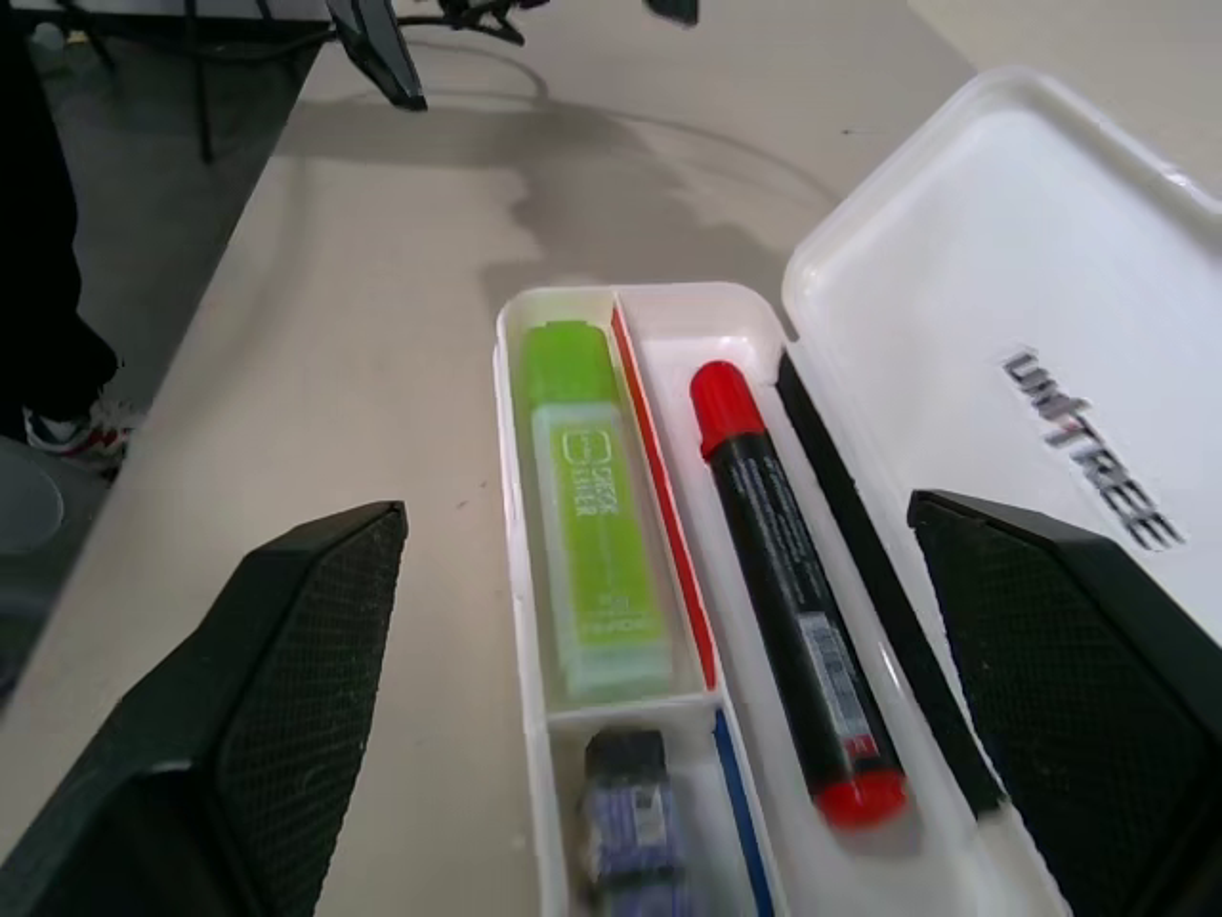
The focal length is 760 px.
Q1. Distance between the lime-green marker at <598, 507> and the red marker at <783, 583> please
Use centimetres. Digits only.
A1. 4.9

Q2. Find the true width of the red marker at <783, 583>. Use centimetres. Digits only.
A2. 1.8

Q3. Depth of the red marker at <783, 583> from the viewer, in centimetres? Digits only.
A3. 17.6

